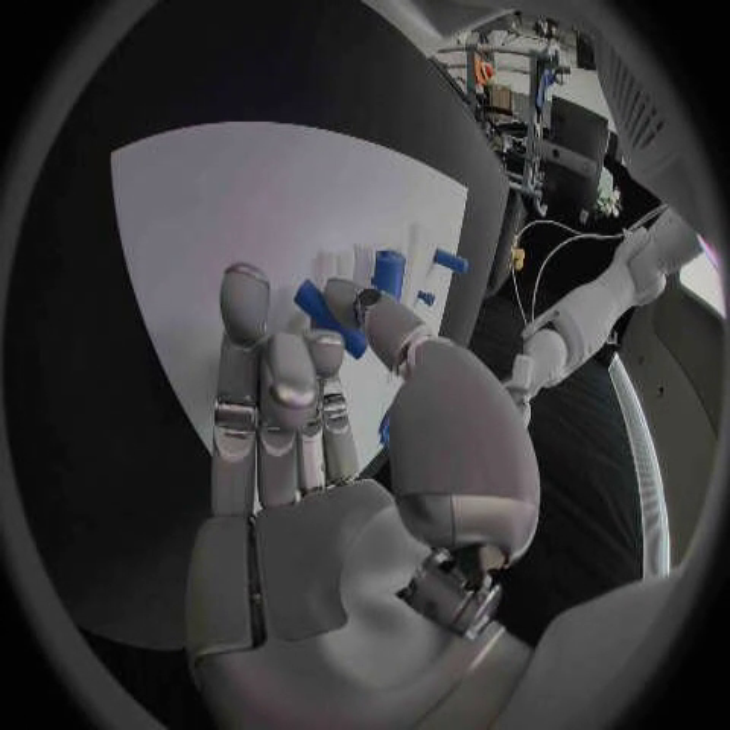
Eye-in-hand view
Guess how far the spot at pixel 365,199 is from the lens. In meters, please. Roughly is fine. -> Approx. 0.14 m.
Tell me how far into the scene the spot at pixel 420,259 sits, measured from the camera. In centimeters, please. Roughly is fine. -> Approx. 22 cm.
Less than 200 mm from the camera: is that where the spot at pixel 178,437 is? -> Yes.
